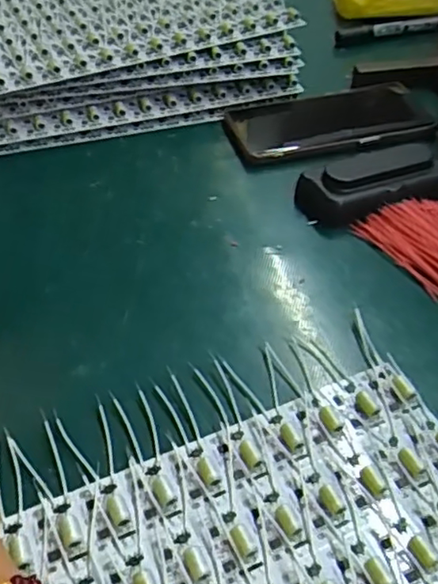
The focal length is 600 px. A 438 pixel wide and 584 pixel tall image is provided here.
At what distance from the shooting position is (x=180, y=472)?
11.54 inches

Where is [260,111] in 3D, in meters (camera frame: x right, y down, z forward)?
(0.036, -0.157, 0.520)

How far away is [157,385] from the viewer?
0.32 meters

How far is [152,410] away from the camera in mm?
314

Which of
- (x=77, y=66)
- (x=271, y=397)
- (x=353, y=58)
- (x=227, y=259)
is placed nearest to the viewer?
(x=271, y=397)

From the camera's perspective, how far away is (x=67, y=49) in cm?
49.8

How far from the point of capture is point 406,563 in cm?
26.8

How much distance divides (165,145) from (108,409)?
0.841ft

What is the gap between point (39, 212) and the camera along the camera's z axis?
1.401 ft

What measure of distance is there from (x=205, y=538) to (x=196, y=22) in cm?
44.1

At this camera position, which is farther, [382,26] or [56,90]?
[382,26]

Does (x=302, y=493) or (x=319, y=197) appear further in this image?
(x=319, y=197)

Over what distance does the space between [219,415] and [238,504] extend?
47mm

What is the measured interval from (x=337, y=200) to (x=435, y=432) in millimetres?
172

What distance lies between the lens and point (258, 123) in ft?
1.70

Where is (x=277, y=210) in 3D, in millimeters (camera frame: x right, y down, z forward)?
(42, -58, 431)

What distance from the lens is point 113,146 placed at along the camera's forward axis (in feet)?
1.62

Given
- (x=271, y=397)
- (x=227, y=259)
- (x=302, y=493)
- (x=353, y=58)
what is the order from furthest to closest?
(x=353, y=58)
(x=227, y=259)
(x=271, y=397)
(x=302, y=493)

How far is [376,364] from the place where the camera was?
0.34m

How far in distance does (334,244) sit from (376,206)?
4.3cm

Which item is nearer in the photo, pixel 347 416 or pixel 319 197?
pixel 347 416

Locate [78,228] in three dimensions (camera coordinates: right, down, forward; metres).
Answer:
(-0.099, -0.045, 0.415)

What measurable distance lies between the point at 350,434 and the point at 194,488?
82 millimetres
